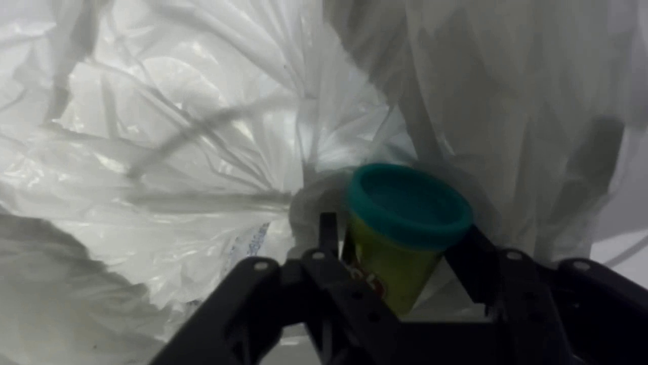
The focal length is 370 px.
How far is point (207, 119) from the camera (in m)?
0.156
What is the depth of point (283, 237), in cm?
17.5
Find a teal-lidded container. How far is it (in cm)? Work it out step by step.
Location: (407, 213)
Edge pixels: (362, 269), (430, 175)
Size in pixels = √((430 - 362)² + (269 - 175)²) = 116 px
True size ≈ 5.1 cm
Depth = focal length · true size / size in pixels = 370 · 5.1 / 116 = 16.3 cm
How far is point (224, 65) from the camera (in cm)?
14.9
